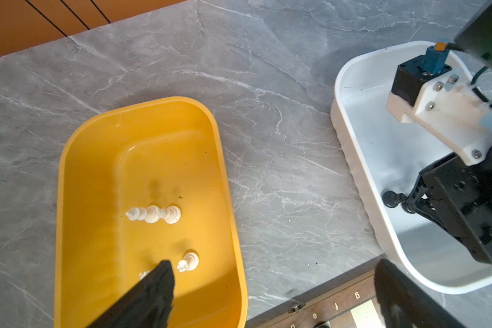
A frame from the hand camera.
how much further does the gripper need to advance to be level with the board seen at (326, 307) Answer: 2.8 in
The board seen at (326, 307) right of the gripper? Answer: yes
